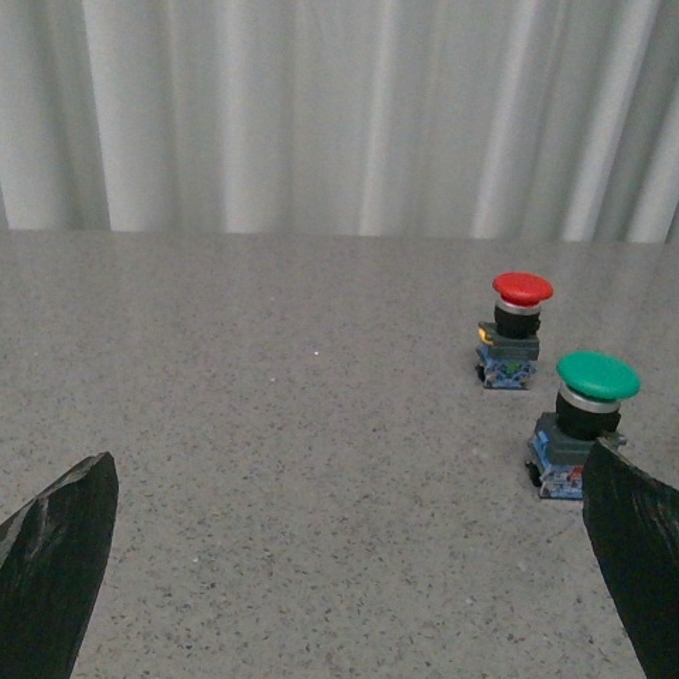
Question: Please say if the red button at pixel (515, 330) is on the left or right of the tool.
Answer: right

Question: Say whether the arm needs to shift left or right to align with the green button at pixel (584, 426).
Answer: right

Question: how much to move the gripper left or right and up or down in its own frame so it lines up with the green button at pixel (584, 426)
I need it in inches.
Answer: 5.4 inches to the right, then 4.0 inches down

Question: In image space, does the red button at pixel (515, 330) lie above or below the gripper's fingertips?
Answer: above

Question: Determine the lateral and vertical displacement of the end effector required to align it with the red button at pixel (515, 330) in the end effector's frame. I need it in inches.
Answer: 5.6 inches to the right, then 4.2 inches down

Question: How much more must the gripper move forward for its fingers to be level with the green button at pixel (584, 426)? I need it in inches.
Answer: approximately 5.6 inches

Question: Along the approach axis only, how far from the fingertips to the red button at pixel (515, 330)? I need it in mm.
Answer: approximately 253 millimeters

